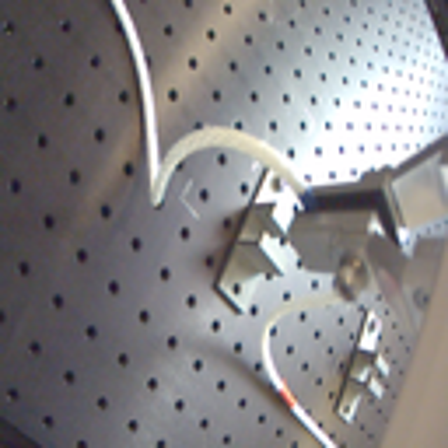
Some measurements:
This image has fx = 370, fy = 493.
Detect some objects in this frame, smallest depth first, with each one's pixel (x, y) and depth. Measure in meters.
silver metal bracket: [260, 246]; 0.244 m
silver metal bracket: [365, 372]; 0.363 m

